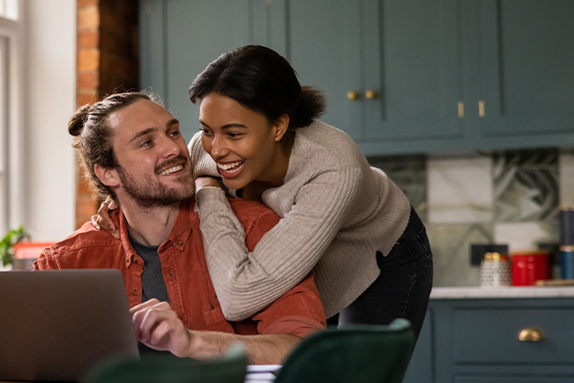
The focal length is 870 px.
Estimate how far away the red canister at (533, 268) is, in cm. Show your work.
Opposite edges: (511, 268), (551, 268)
Real span ≈ 17.0 cm
Span in the image = 551 − 511 = 40 px
Distance from the camera = focal length × real span ÷ span in the image = 870 × 17.0 ÷ 40 = 369.8 cm
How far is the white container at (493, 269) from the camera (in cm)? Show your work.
Opposite edges: (495, 252), (495, 287)
Real span ≈ 15.2 cm
Span in the image = 287 − 252 = 35 px
Distance from the camera = focal length × real span ÷ span in the image = 870 × 15.2 ÷ 35 = 377.8 cm
